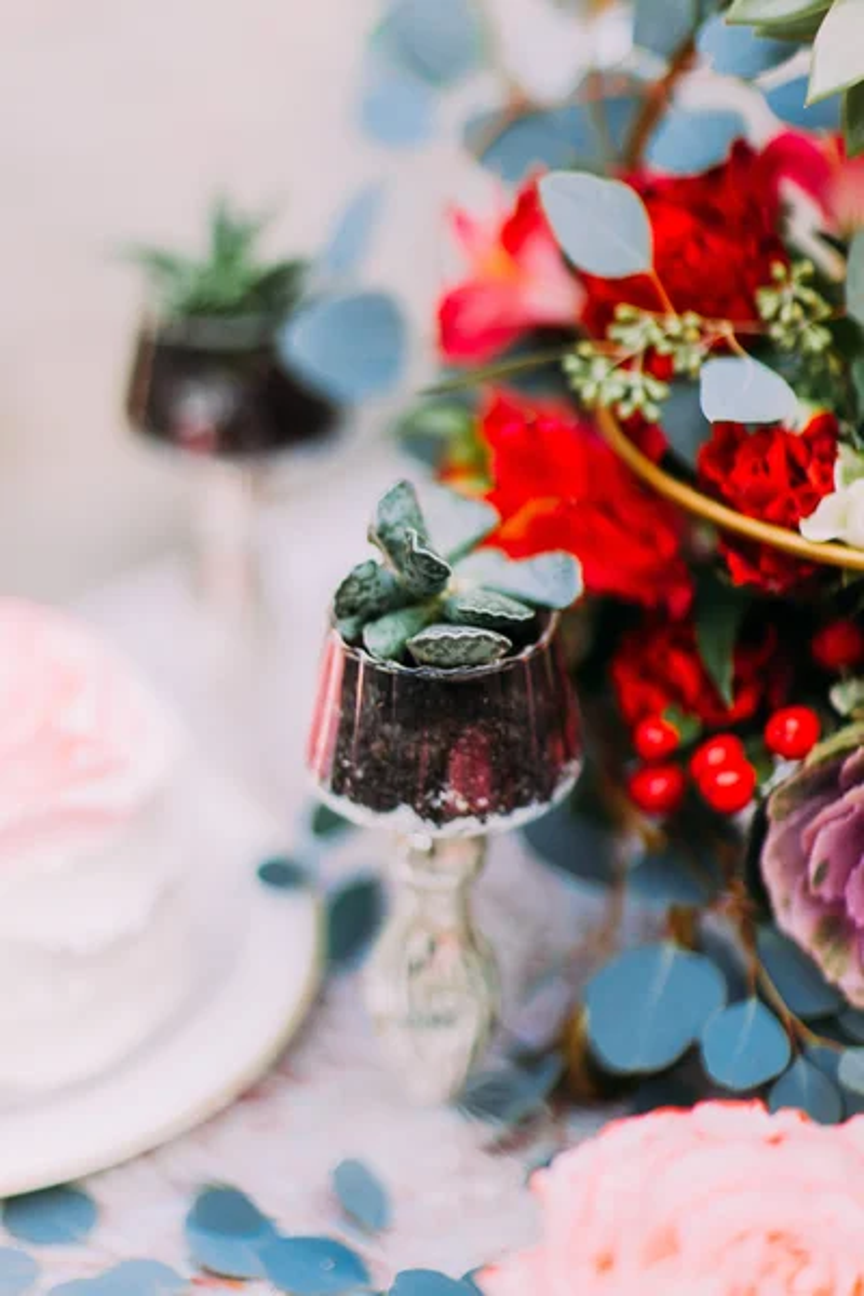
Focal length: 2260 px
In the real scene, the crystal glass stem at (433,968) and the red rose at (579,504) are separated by 13.3 cm, point to point.
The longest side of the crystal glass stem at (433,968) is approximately 7.2 cm.
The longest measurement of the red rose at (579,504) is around 7.6 cm.
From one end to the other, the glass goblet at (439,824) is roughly 10.8 cm.
